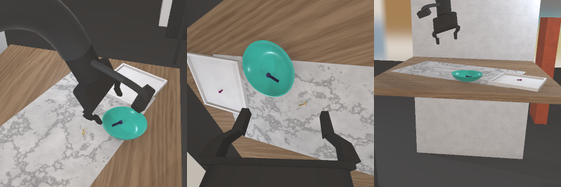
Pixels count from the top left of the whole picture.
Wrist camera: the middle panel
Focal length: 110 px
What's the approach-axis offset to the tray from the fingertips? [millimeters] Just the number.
211
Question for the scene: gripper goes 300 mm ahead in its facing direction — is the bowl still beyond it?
No.
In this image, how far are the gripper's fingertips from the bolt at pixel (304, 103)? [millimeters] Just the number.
179
